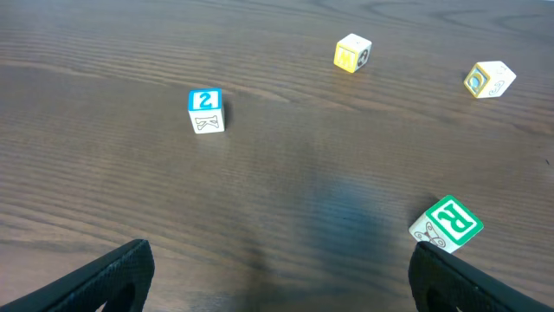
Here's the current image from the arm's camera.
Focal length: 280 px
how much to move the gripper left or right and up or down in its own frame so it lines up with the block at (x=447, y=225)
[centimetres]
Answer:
The gripper should go 11.5 centimeters to the right and 5.4 centimeters down.
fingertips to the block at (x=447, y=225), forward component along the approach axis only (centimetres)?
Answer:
It's 8.0 centimeters.
